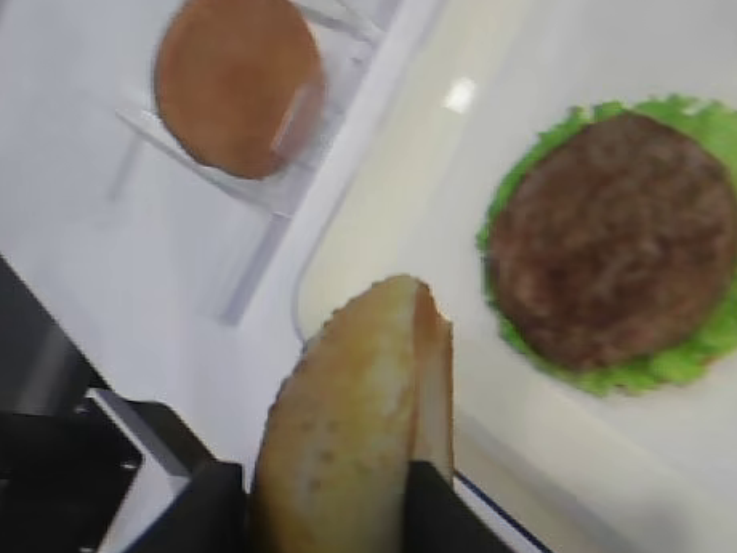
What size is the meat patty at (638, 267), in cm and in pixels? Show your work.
True size ~ 8.6 cm
Endpoints: (535, 164), (697, 326)
Apparent size = sqrt((697 - 535)**2 + (326 - 164)**2) = 229 px
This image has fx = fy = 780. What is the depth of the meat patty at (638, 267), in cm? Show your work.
Distance from the camera = focal length * true size / apparent size = 780 * 8.6 / 229 = 29.3 cm
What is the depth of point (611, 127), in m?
0.29
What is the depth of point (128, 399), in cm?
50.4
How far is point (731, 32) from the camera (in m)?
0.31
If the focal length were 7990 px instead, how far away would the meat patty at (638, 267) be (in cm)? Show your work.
Distance from the camera = focal length * true size / apparent size = 7990 * 8.6 / 229 = 300.1 cm
